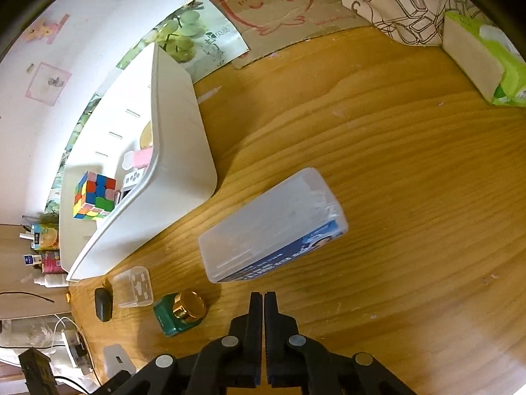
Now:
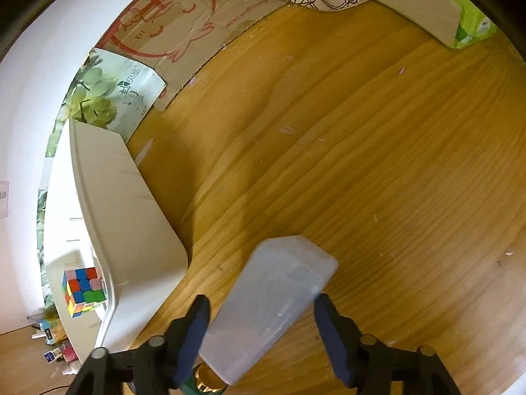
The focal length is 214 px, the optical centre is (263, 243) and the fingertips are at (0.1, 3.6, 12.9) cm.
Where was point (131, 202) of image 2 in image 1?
[186, 121]
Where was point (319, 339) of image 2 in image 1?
[310, 292]
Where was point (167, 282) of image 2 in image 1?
[192, 195]
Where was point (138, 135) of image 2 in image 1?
[208, 81]
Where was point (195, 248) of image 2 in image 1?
[227, 180]
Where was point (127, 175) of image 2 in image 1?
[188, 103]
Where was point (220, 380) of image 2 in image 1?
[201, 309]
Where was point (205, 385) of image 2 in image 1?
[184, 309]
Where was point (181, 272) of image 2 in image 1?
[206, 195]
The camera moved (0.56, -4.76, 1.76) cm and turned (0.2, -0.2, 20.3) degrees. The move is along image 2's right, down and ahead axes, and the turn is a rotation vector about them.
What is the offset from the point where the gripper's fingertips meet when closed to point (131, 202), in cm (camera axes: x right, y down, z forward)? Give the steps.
Match in image 1: (186, 121)
Lens distortion: too large to triangulate
Depth by eye ≈ 15.3 cm
Right of the camera ≈ -11.1 cm
Down from the camera ≈ -3.5 cm
Offset = (right, down, depth) - fingertips = (-11.1, -3.5, 15.3) - (0.1, 3.6, 12.9) = (-11.2, -7.1, 2.4) cm
Is that point where the fingertips would close? no
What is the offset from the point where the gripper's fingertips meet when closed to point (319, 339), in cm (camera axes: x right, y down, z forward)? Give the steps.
Match in image 1: (310, 292)
Lens distortion: too large to triangulate
Depth by eye ≈ 14.3 cm
Right of the camera ≈ 4.1 cm
Down from the camera ≈ 7.1 cm
Offset = (right, down, depth) - fingertips = (4.1, 7.1, 14.3) - (0.1, 3.6, 12.9) = (4.0, 3.5, 1.4) cm
Is that point where the fingertips would close? no
